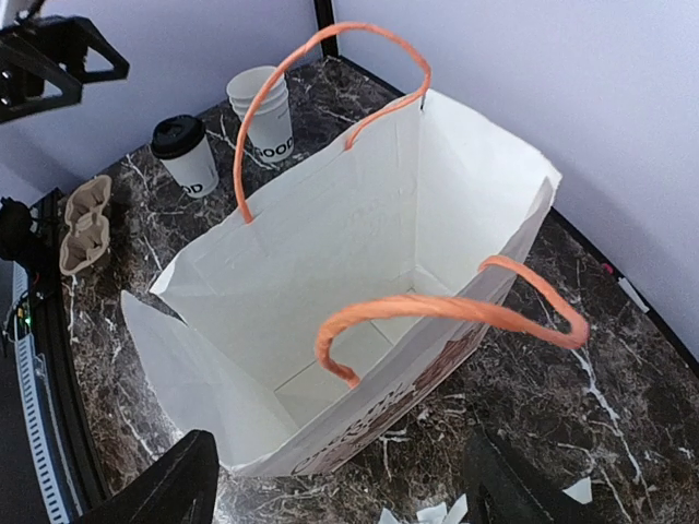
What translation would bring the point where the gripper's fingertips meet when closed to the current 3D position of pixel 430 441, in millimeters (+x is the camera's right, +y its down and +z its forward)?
(95, 135, 260)

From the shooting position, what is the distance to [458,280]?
32.0 centimetres

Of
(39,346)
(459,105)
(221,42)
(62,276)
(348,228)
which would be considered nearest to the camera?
(459,105)

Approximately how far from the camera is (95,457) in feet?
1.200

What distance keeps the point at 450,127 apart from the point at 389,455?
0.315 metres

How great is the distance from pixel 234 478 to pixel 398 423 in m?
0.189

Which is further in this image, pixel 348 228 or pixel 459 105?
pixel 348 228

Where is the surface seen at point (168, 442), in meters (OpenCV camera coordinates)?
(-0.201, 0.212, 0.376)

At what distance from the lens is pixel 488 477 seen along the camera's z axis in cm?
8.2

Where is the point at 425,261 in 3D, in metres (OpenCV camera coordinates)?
(0.081, -0.001, 0.348)

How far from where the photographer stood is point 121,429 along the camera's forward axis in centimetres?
38.6

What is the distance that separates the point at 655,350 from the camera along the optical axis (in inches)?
14.11

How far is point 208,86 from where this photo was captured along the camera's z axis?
733 mm

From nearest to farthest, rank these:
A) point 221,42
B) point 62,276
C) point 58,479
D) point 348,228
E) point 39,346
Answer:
point 348,228, point 58,479, point 39,346, point 62,276, point 221,42

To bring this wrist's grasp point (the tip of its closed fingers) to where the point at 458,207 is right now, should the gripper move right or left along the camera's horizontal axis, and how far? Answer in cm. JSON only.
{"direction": "right", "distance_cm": 8.7}

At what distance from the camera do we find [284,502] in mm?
334

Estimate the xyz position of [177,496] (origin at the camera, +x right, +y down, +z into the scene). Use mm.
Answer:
(-39, 56, 72)

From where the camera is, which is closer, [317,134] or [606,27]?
[606,27]

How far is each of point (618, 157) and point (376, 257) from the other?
0.341 meters

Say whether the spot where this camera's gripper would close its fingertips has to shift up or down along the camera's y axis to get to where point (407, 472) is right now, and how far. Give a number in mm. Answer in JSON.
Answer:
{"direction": "down", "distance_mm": 163}

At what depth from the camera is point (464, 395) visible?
37.5 centimetres

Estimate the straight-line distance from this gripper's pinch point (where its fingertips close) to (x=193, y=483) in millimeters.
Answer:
41

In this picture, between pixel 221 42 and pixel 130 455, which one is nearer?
pixel 130 455

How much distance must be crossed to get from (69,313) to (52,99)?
0.420 meters

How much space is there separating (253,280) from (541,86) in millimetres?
445

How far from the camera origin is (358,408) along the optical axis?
172 millimetres

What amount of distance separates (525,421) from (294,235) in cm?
32.2
